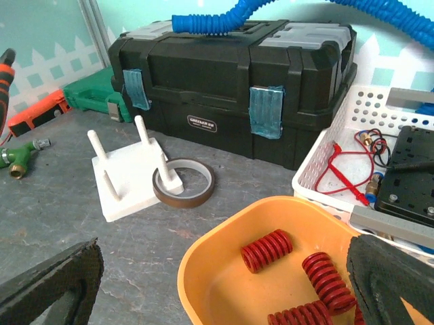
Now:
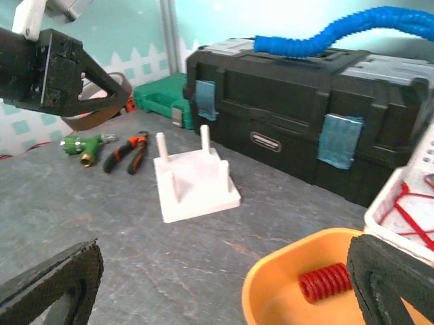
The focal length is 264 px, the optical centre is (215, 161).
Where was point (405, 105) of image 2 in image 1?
[317, 69]
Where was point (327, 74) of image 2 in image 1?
[245, 47]
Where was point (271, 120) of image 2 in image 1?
[202, 101]
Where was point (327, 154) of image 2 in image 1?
[258, 126]
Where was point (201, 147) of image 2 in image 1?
[139, 139]
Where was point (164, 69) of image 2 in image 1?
[96, 62]
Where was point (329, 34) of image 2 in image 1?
[244, 6]
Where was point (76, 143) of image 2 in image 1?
[3, 155]
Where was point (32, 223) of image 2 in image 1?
out of view
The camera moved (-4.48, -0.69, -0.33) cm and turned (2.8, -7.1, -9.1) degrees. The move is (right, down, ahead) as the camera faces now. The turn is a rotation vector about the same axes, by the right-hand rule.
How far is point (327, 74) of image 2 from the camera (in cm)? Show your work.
Same point in image 1: (245, 47)
Lens distortion: small
Corrected for the turn = (245, 47) rotated by (-2.8, 7.1, 9.1) degrees = (295, 68)
Shift in x = 295 - 327 = -32 px
Pixels from centre = 295 - 215 = 80 px
Depth = (focal length * move right - pixels from centre * move ahead) / shift = (264 * (-4.48) - 80 * (-0.33)) / (-32) = (-1182.72 - (-26.4)) / (-32) = -1156.32 / (-32) = 36.1 cm
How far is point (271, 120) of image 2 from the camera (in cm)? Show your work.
Same point in image 1: (202, 101)
Lens distortion: small
Corrected for the turn = (202, 101) rotated by (-2.8, 7.1, 9.1) degrees = (243, 115)
Shift in x = 243 - 271 = -28 px
Pixels from centre = 243 - 215 = 28 px
Depth = (focal length * move right - pixels from centre * move ahead) / shift = (264 * (-4.48) - 28 * (-0.33)) / (-28) = (-1182.72 - (-9.24)) / (-28) = -1173.48 / (-28) = 41.9 cm
